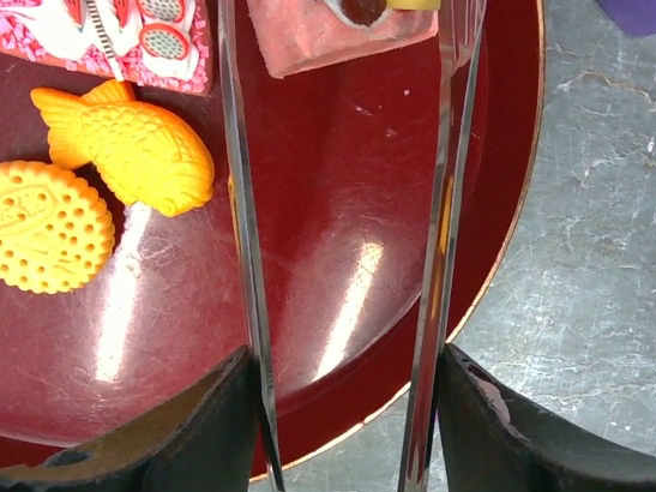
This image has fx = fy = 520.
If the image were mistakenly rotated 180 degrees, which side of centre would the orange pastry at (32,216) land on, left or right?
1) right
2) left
1) right
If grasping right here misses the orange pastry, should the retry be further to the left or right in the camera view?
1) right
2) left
2) left
